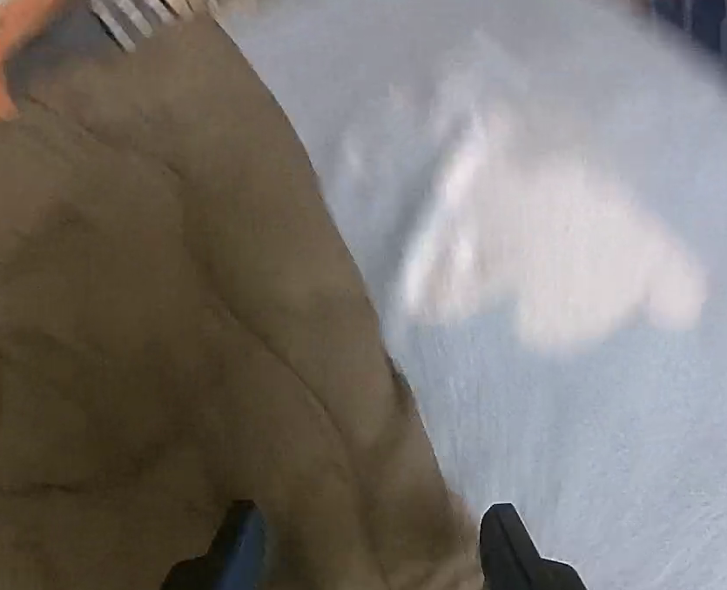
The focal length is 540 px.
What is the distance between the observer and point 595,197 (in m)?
0.22

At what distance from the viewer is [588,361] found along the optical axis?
0.18 meters

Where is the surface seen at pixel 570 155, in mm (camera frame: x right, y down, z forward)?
(98, -69, 238)

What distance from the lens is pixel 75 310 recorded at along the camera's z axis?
5.75 inches

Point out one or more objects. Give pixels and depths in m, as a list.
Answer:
- jacket (75, 339): 0.142 m

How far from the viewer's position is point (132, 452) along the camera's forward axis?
12.8 cm

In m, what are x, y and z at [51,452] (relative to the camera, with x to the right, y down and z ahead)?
(-0.088, 0.041, 0.128)

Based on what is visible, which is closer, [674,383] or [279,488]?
[279,488]

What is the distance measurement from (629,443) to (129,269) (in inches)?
6.57

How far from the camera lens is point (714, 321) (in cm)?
17.1

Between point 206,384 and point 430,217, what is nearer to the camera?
point 206,384

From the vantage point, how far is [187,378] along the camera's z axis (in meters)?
0.14

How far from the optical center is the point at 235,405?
0.13m

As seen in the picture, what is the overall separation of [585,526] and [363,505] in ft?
0.26

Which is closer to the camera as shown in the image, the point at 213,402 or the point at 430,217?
the point at 213,402

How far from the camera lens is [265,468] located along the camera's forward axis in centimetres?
12.1

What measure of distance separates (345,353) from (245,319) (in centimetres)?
2.8

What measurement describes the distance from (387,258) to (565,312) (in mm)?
78
